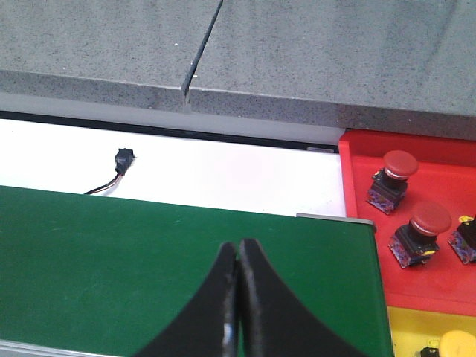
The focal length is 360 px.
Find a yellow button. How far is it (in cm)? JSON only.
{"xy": [457, 343], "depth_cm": 27.5}
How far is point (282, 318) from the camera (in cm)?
7.2
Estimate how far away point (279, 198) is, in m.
0.465
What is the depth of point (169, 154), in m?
0.515
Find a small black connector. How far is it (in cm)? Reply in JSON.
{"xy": [124, 156], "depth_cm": 49.1}
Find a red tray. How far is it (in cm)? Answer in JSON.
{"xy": [442, 285], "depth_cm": 38.4}
